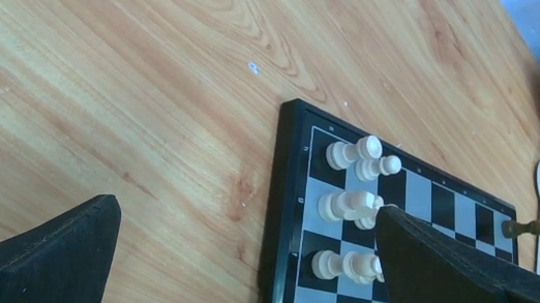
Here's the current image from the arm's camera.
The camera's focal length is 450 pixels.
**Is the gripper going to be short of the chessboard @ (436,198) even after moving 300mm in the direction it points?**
no

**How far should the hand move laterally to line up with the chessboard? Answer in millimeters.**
right by 143mm

